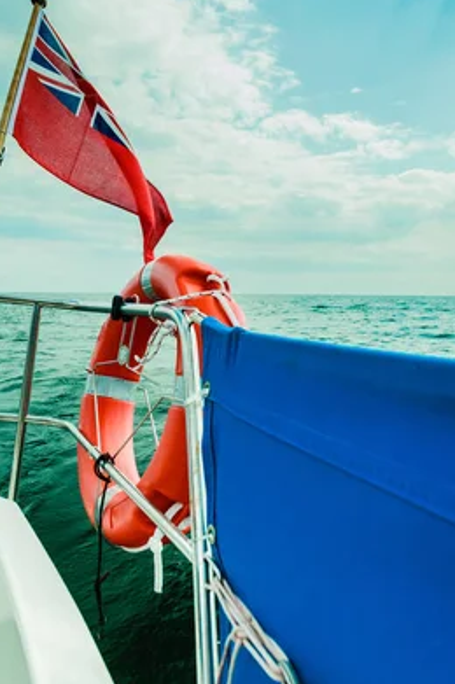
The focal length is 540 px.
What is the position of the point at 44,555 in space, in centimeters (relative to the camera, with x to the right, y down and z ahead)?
(-49, 57, 150)

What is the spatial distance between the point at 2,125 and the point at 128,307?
1564 mm

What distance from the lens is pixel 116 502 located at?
2444 millimetres

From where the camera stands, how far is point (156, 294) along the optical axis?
243cm

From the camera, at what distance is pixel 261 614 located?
914 millimetres

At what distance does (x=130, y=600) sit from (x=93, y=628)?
263 millimetres

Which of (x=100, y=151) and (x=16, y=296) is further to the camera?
(x=100, y=151)

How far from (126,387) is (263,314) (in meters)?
24.9

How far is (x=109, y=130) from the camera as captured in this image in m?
3.01

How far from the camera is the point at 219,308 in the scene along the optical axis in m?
2.17

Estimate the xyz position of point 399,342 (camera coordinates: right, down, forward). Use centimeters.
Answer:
(401, -3, 1286)

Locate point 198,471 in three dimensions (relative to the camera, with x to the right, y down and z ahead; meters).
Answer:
(-0.06, 0.25, 1.09)

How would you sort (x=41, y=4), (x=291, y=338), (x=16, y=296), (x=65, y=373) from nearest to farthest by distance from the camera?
(x=291, y=338)
(x=16, y=296)
(x=41, y=4)
(x=65, y=373)

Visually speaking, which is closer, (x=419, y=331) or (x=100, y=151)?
(x=100, y=151)

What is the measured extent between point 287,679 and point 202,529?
0.32m

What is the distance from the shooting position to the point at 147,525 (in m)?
2.23

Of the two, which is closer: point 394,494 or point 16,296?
point 394,494

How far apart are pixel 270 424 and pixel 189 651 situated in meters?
1.70

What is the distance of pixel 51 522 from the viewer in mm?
3191

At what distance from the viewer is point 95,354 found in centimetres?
282

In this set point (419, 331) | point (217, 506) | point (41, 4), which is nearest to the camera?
point (217, 506)

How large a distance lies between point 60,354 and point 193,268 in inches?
348

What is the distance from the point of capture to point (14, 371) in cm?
805
